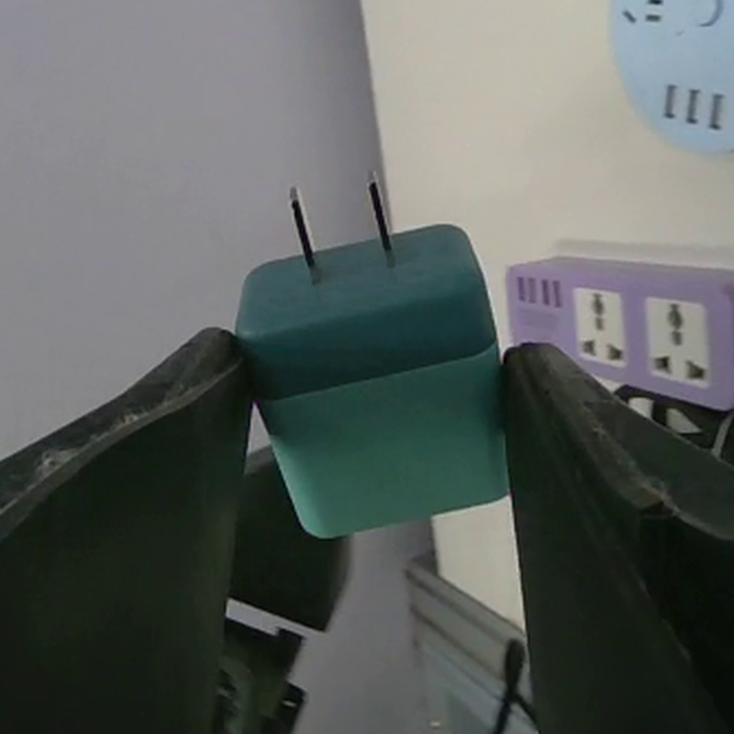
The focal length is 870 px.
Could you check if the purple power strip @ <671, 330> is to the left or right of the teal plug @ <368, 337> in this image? right
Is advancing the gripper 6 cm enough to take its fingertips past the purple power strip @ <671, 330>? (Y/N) N
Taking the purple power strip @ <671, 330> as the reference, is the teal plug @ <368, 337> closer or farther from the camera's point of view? closer
